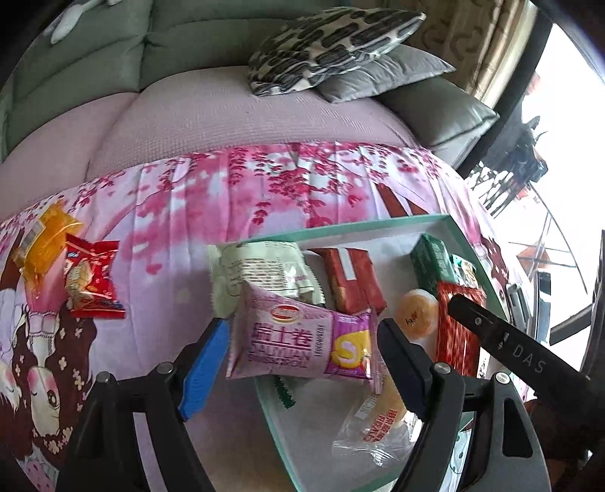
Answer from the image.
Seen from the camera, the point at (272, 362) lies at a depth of 11.8 centimetres.
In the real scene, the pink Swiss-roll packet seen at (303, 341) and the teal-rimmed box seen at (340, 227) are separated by 12.6 centimetres, point to point.
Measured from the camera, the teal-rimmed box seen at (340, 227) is 21.8 centimetres away.
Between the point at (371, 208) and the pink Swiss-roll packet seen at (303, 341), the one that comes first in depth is the pink Swiss-roll packet seen at (303, 341).
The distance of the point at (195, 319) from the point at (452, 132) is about 64.5 centimetres.
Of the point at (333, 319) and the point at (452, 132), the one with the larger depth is the point at (452, 132).
